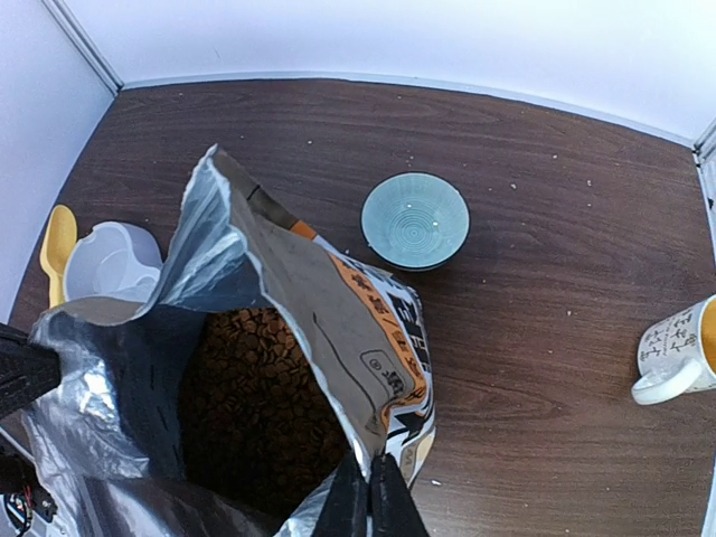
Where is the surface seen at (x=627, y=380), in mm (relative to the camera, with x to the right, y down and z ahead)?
(298, 131, 345)

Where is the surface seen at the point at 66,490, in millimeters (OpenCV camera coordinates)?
(-114, 87, 97)

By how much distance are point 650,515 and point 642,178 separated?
1.460 ft

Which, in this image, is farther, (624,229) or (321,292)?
(624,229)

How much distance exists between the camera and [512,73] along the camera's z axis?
0.49 m

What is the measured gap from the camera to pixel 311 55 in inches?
21.66

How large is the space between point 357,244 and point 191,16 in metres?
0.48

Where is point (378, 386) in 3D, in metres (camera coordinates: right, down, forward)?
(0.005, 0.036, 0.110)

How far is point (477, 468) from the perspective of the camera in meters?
0.34

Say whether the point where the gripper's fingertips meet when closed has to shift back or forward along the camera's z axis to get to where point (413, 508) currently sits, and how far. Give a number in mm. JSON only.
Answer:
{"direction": "back", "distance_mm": 26}

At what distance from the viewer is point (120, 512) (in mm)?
113

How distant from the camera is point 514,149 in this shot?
1.546 feet

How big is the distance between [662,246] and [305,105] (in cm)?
55.1

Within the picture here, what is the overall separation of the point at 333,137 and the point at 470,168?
0.19 m

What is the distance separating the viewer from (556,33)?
404mm

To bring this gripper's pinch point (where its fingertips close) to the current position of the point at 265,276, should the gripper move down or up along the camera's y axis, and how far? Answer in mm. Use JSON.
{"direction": "up", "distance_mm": 52}

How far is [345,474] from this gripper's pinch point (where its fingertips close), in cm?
1.6

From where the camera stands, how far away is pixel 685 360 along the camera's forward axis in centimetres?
25.6

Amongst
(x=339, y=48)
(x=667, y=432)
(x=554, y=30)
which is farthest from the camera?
(x=339, y=48)

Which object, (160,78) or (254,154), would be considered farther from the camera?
(160,78)

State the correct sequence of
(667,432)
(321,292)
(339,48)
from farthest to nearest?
1. (339,48)
2. (667,432)
3. (321,292)

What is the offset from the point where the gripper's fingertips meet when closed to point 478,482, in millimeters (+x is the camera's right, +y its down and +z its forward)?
(115, 166, 239)

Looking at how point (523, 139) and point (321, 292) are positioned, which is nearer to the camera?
point (321, 292)

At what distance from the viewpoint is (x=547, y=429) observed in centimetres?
34.1

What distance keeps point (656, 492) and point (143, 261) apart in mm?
680

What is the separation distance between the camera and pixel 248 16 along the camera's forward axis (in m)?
0.49

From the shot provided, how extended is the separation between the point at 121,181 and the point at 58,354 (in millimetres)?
538
